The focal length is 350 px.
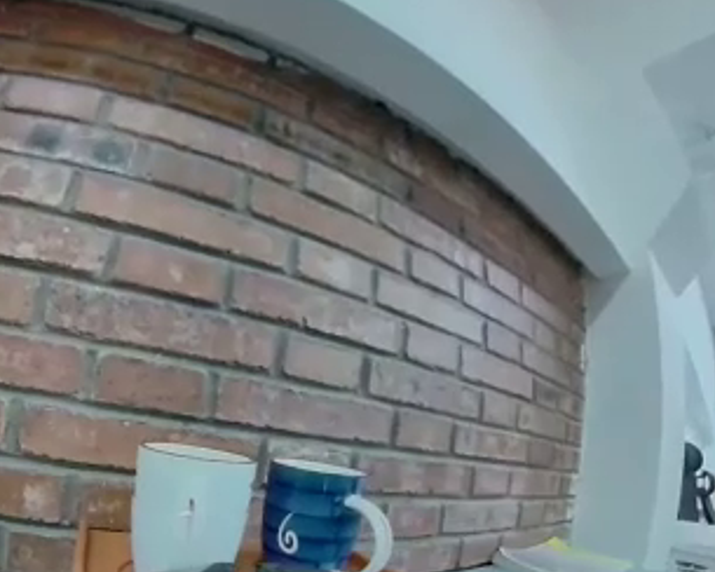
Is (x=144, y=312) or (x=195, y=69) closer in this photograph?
(x=144, y=312)

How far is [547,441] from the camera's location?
68.1cm

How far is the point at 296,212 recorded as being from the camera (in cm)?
43.3

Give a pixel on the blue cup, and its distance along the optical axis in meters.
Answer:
(312,514), 0.195 meters

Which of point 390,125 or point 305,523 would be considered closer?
point 305,523

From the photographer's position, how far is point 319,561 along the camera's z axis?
0.603 feet

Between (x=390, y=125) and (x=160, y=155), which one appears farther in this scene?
(x=390, y=125)

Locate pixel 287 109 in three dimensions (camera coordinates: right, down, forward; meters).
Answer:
(-0.081, -0.241, 0.480)

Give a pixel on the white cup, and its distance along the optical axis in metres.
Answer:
[188, 502], 0.139 metres

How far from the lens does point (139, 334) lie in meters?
0.28

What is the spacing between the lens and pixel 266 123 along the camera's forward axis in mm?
450

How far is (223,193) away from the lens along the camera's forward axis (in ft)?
1.25

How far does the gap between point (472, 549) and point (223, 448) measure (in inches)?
17.82

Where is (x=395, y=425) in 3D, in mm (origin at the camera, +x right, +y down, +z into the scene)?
(54, 170, 435)

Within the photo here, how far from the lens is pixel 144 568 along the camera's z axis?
124 mm

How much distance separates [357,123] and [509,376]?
474 mm

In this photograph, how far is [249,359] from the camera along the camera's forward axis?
1.112 feet

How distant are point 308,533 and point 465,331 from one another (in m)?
0.43

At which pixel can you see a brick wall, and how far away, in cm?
(64,273), 25.4 cm

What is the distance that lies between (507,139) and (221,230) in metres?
0.47
